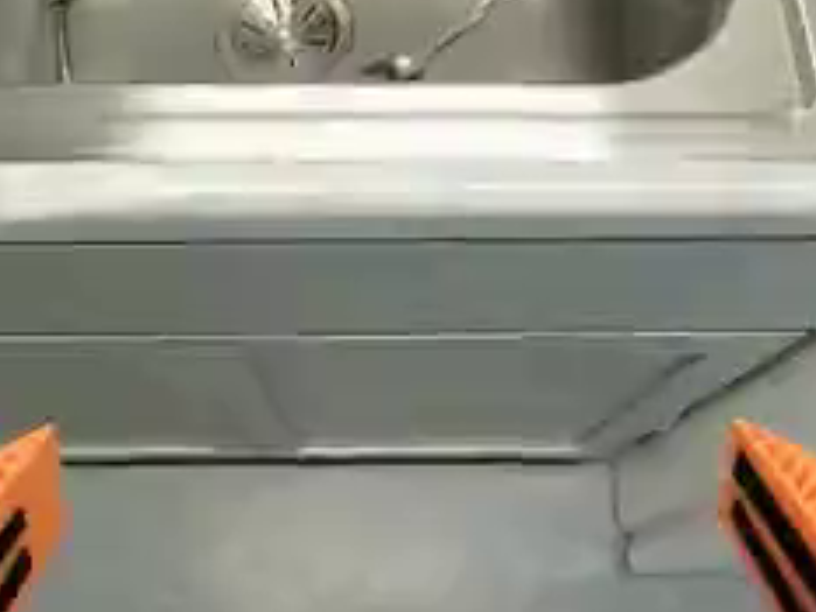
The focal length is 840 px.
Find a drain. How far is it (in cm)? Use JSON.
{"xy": [295, 29], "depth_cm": 69.0}
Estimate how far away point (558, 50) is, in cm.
66.4
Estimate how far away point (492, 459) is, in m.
1.19
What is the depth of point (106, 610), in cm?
111.9
